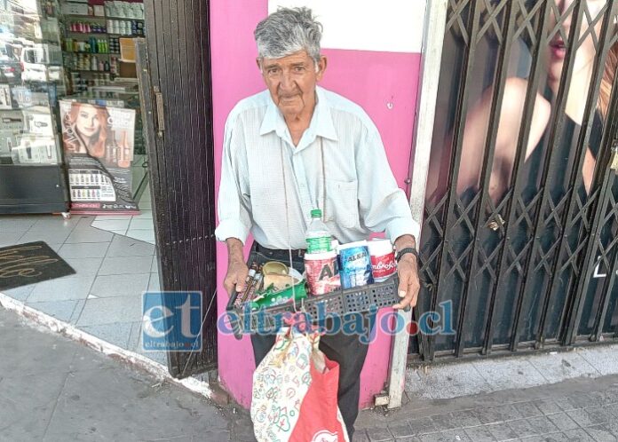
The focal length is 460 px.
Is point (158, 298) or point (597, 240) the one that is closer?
point (597, 240)

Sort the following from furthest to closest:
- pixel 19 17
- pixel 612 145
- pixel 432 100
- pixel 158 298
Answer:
pixel 19 17 → pixel 158 298 → pixel 612 145 → pixel 432 100

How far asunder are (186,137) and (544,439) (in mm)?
2494

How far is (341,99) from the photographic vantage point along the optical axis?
1.77 m

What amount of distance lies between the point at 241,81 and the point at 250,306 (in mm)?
1101

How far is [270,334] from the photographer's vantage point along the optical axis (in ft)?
6.06

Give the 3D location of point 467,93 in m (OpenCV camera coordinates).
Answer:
(0.82, -0.66, 2.36)

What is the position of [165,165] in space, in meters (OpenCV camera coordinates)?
(-0.72, -0.28, 2.29)

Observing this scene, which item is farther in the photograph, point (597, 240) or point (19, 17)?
point (19, 17)

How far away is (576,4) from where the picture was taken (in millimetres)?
2391

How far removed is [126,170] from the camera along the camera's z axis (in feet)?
17.2

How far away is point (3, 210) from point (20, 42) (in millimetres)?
1812

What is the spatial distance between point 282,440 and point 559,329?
240 centimetres

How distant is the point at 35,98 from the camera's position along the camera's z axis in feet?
16.3

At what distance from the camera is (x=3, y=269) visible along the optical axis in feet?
13.0

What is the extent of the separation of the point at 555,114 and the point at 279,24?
186 cm

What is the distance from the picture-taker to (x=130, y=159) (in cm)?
525

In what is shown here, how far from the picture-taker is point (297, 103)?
5.26 feet

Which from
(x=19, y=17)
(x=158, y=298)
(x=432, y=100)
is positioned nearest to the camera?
(x=432, y=100)

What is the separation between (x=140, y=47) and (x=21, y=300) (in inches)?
96.9

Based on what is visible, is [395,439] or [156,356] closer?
[395,439]

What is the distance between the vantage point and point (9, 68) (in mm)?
4852

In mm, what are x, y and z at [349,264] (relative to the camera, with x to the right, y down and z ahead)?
(137, 149, 1551)
